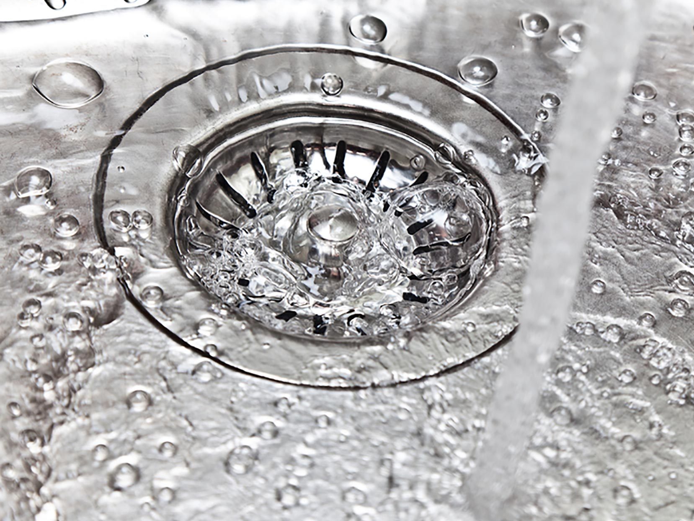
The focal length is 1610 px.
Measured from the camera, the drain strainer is 41 cm away.
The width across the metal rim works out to 11 cm.
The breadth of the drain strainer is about 11 cm.
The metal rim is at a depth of 43 cm.
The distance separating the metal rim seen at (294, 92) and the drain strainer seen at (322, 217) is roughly 4 cm.
